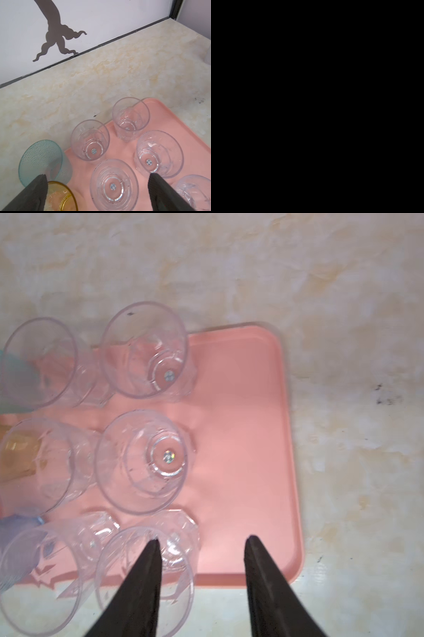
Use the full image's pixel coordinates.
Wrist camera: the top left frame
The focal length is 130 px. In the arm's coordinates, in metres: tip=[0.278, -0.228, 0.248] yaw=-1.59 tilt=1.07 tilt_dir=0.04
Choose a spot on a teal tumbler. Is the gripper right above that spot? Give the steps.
Teal tumbler: pixel (43, 160)
Spot straight below the gripper: (106, 196)
Gap right in the picture ≈ -0.119 m
Gap up in the picture ≈ 0.054 m
Picture right, in the arm's axes = (cos(yaw), sin(yaw)) = (cos(-1.59), sin(-1.59)) = (-0.019, -1.000)
Picture up, in the arm's axes = (-sin(yaw), cos(yaw)) = (1.000, -0.019)
Move = gap right · picture right + gap up · picture up = -0.119 · (-0.019, -1.000) + 0.054 · (1.000, -0.019) = (0.056, 0.118) m
Goal = tip + move = (0.278, -0.228) + (0.056, 0.118) = (0.334, -0.110) m
Length of the move = √(0.056² + 0.118²) = 0.131 m
Lined up (within 0.02 m)? 0.131 ≥ 0.02, so no
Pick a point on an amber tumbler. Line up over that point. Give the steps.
Amber tumbler: pixel (63, 202)
Spot straight below the gripper: (106, 196)
Gap right in the picture ≈ -0.099 m
Gap up in the picture ≈ -0.010 m
Picture right, in the arm's axes = (cos(yaw), sin(yaw)) = (cos(-1.59), sin(-1.59)) = (-0.019, -1.000)
Picture up, in the arm's axes = (-sin(yaw), cos(yaw)) = (1.000, -0.019)
Move = gap right · picture right + gap up · picture up = -0.099 · (-0.019, -1.000) + (-0.010) · (1.000, -0.019) = (-0.008, 0.099) m
Goal = tip + move = (0.278, -0.228) + (-0.008, 0.099) = (0.270, -0.129) m
Length of the move = √((-0.008)² + 0.099²) = 0.099 m
Lined up to begin with (within 0.02 m)? 0.099 ≥ 0.02, so no
